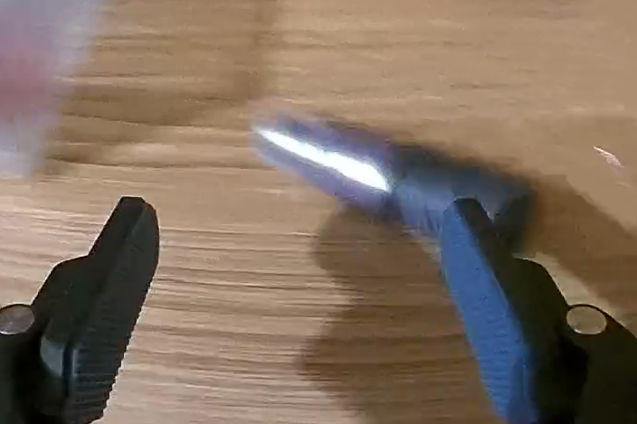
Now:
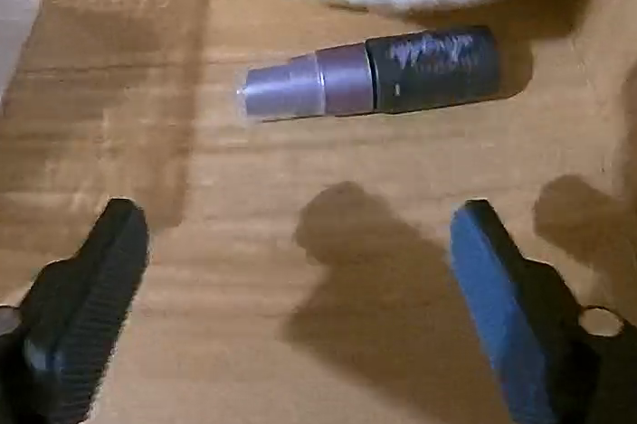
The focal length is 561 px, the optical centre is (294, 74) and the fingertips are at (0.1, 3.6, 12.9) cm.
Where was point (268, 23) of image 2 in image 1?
out of view
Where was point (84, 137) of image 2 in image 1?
[171, 39]
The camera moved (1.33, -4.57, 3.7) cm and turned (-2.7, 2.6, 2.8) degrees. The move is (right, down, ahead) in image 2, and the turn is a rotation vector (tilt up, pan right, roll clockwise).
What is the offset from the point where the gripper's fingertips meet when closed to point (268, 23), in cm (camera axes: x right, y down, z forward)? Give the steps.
In image 1: out of view, so can't triangulate
Depth by eye ≈ 22.5 cm
Right of the camera = (x - centre x) × depth / focal length = (268 - 294) × 22.5 / 561 = -1.0 cm
Down from the camera = (y - centre y) × depth / focal length = (23 - 74) × 22.5 / 561 = -2.0 cm
From the fingertips = (right, down, depth) - fingertips = (-1.0, -2.0, 22.5) - (0.1, 3.6, 12.9) = (-1.1, -5.6, 9.6) cm
Between the fingers? no
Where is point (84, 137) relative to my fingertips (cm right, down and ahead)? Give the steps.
In image 1: (171, 39)
Lens distortion: small
Corrected for the turn = (171, 39) rotated by (2.7, -2.6, -2.8) degrees = (141, 19)
Parallax in y = 19 - 137 = -118 px
Pixels from centre = 19 - 74 = -55 px
Depth = (focal length × move down - pixels from centre × move ahead) / parallax = (561 × (-4.57) - (-55) × 3.7) / (-118) = (-2563.77 - (-203.5)) / (-118) = -2360.27 / (-118) = 20.0 cm
Right of the camera ≈ -7.9 cm
Down from the camera ≈ 2.4 cm
From the fingertips = (right, down, depth) - fingertips = (-7.9, 2.4, 20.0) - (0.1, 3.6, 12.9) = (-8.0, -1.2, 7.1) cm
Between the fingers? no
